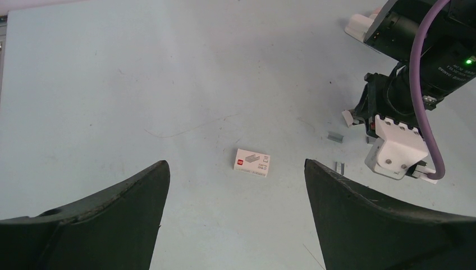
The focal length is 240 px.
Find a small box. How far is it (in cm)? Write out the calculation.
Position in the image: (252, 162)
Endpoints: (236, 159), (268, 166)
Apparent size = √((268 - 236)² + (166 - 159)²) = 33 px
Real size ≈ 5.3 cm
Depth = focal length · real size / apparent size = 240 · 5.3 / 33 = 38.5 cm
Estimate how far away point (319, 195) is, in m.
0.122
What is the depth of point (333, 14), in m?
0.579
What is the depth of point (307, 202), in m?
0.378
